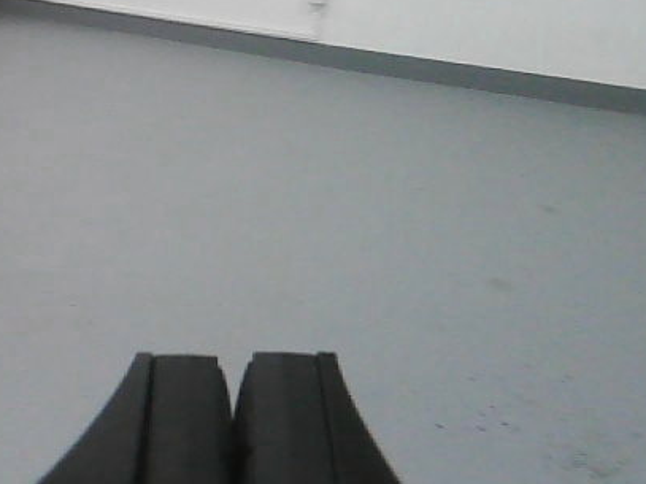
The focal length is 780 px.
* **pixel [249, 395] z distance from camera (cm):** 13
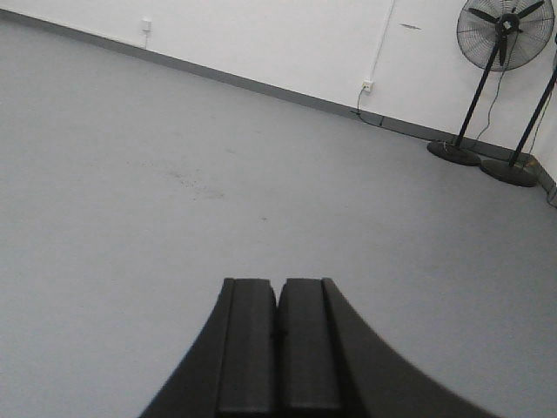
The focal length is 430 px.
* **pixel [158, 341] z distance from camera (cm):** 126
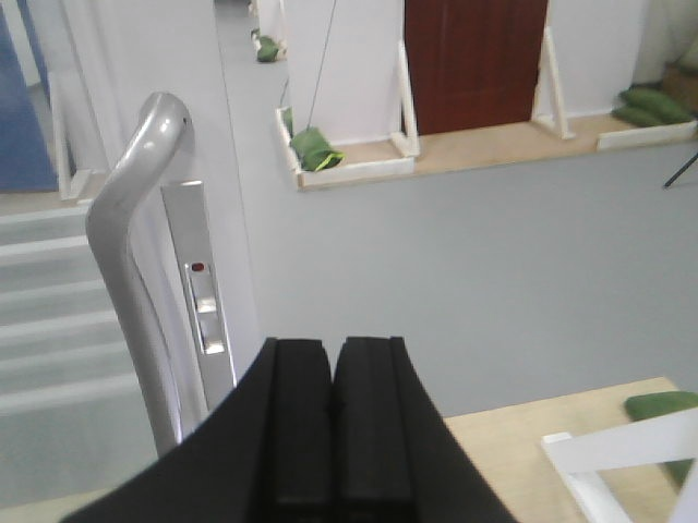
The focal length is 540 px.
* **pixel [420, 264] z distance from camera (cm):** 216
